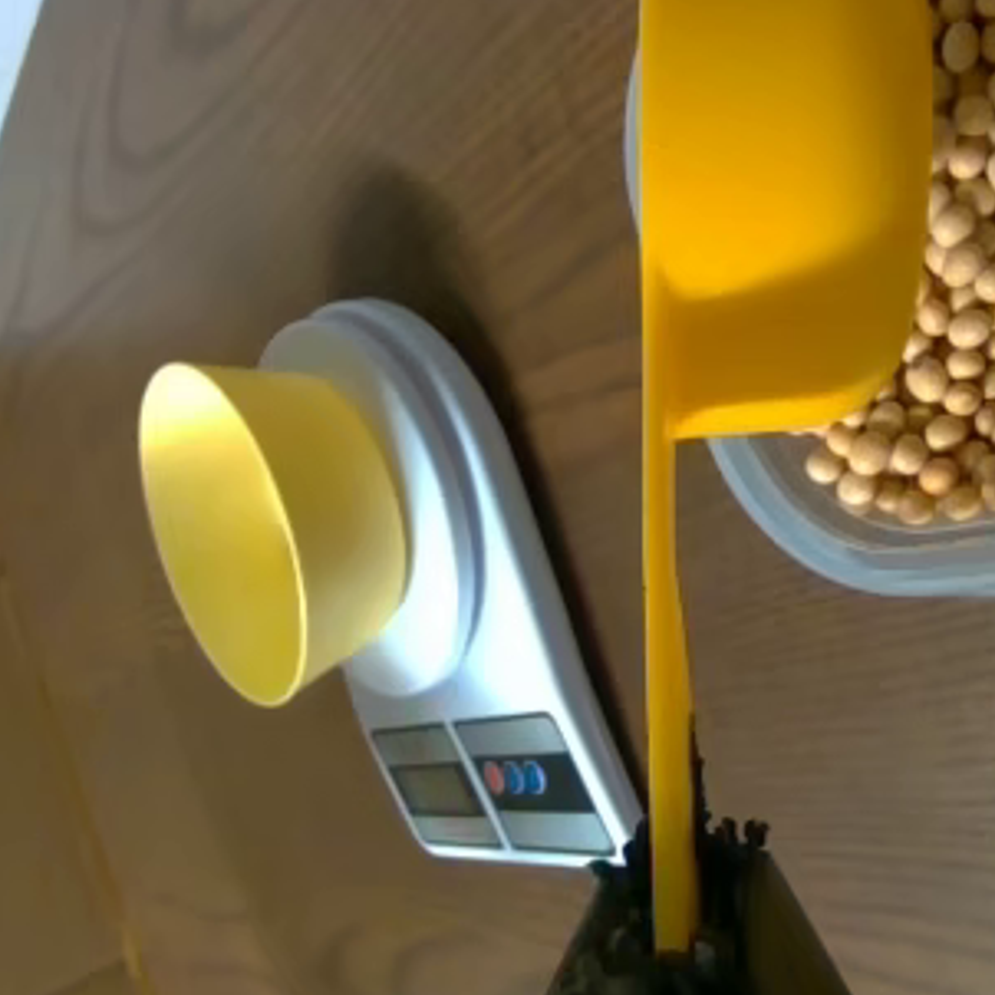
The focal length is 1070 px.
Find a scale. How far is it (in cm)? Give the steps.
Pixel: (466, 680)
Endpoints: (332, 304), (534, 861)
Size in the image = sqrt((534 - 332)^2 + (861 - 304)^2) = 592 px
True size: about 21.6 cm
Distance from the camera = focal length * true size / size in the image = 1070 * 21.6 / 592 = 39.0 cm
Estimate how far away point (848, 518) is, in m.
0.188
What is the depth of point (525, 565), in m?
0.350
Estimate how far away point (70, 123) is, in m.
0.584
